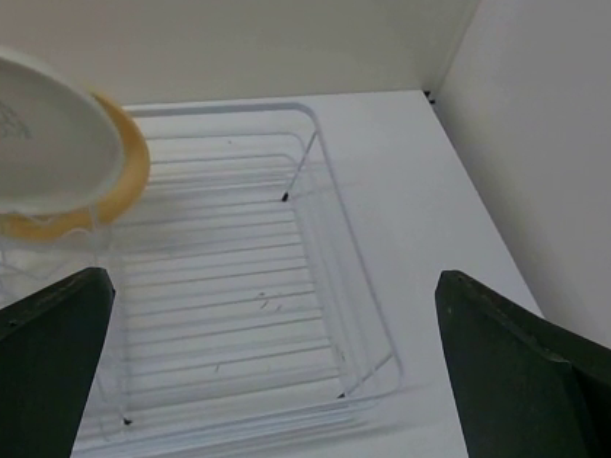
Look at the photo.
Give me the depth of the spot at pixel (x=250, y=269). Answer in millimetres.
589 millimetres from the camera.
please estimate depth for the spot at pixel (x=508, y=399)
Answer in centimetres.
It's about 9.8 centimetres away.
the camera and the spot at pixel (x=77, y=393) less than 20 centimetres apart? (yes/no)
yes
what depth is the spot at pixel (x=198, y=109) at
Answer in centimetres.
It's about 69.6 centimetres away.
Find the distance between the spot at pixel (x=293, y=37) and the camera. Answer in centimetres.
66.8 centimetres, roughly.
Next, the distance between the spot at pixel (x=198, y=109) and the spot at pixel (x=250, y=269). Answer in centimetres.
I'd say 22.9 centimetres.
